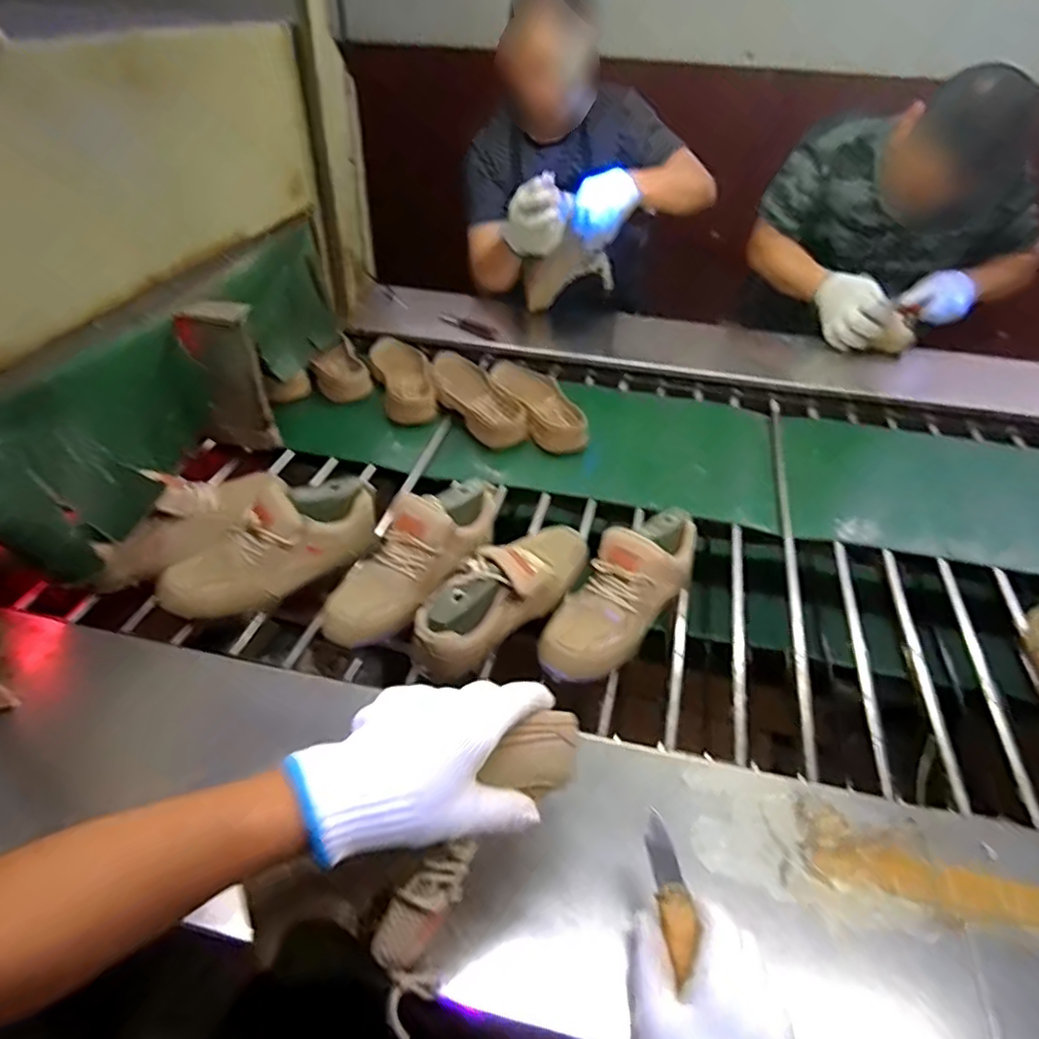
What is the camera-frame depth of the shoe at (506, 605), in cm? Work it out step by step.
Opposite edges: (414, 664), (576, 531)
True size across the view ≈ 23.8 cm
Size in pixels = √((576 − 414)² + (664 − 531)²) = 210 px
Focal length ≈ 640 px
Depth = focal length × true size ÷ size in pixels = 640 × 23.8 ÷ 210 = 72.5 cm
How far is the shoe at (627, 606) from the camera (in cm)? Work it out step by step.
Opposite edges: (677, 508), (568, 682)
True size across the view ≈ 23.5 cm
Size in pixels = √((677 − 568)² + (682 − 508)²) = 205 px
Depth = focal length × true size ÷ size in pixels = 640 × 23.5 ÷ 205 = 73.4 cm
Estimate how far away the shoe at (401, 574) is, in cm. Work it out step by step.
Opposite edges: (484, 481), (327, 640)
True size across the view ≈ 26.6 cm
Size in pixels = √((484 − 327)² + (640 − 481)²) = 223 px
Depth = focal length × true size ÷ size in pixels = 640 × 26.6 ÷ 223 = 76.3 cm
